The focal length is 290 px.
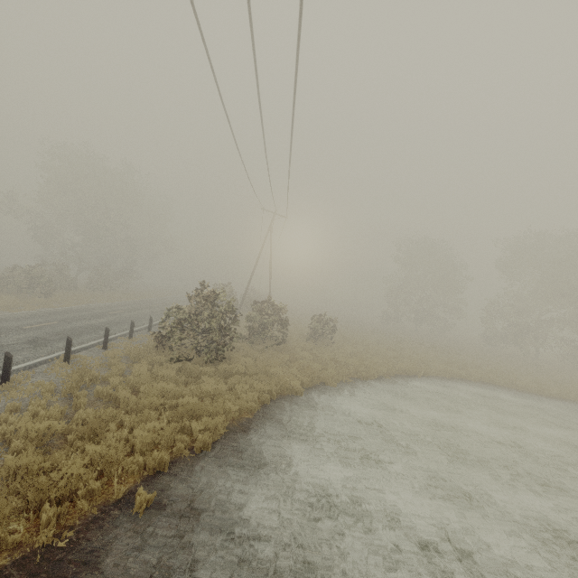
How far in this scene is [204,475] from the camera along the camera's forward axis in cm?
643

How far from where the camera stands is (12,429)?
593 cm

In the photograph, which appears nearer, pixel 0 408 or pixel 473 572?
pixel 473 572

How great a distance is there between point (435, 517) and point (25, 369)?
12944 mm

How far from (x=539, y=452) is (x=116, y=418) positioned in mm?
14002

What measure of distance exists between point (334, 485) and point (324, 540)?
163cm

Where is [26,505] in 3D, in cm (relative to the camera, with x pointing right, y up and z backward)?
(-442, -365, -487)

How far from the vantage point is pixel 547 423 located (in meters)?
13.6

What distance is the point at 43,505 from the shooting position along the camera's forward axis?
194 inches

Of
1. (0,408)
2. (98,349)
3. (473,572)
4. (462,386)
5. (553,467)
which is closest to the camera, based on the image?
(473,572)

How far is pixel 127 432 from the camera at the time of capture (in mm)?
7160

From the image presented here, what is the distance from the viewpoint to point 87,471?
5574 millimetres

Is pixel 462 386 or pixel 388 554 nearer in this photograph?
pixel 388 554

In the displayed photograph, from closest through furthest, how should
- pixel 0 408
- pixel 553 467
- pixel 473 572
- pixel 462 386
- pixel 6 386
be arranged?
pixel 473 572 < pixel 0 408 < pixel 6 386 < pixel 553 467 < pixel 462 386

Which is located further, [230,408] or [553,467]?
[553,467]

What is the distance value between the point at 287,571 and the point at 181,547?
69.3 inches

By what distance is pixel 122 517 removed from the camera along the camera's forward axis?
198 inches

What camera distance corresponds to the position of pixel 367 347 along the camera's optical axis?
23.4 metres

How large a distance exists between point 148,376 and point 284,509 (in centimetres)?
654

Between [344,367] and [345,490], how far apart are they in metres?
9.76

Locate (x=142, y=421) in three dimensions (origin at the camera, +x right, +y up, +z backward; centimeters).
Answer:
(-391, -352, -770)
